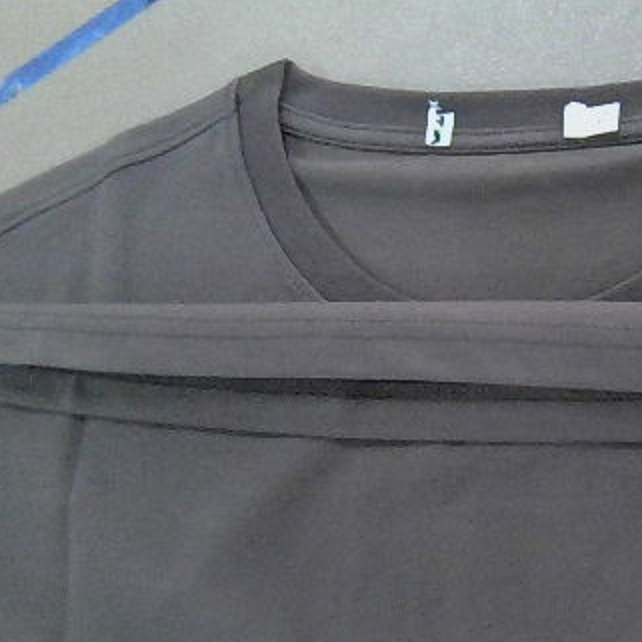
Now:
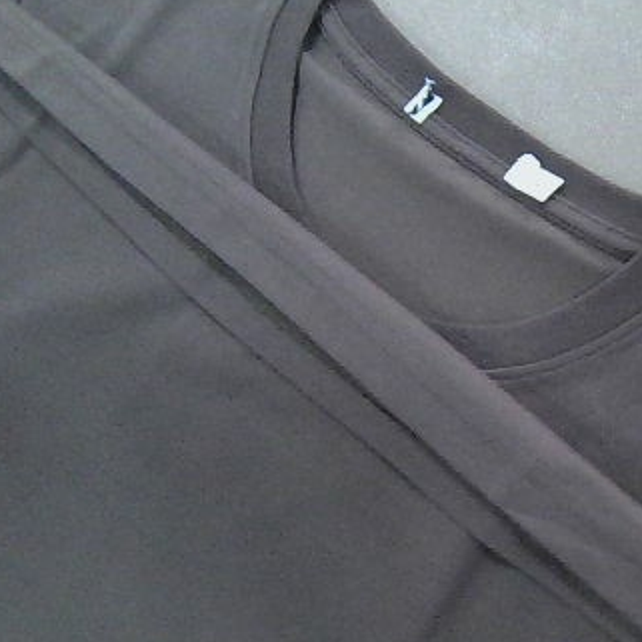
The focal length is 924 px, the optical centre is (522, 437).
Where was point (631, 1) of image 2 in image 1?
out of view
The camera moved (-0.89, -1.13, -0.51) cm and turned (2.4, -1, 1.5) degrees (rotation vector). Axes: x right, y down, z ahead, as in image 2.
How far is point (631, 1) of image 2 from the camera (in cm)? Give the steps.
Match in image 1: out of view, so can't triangulate
Depth by eye ≈ 34.3 cm
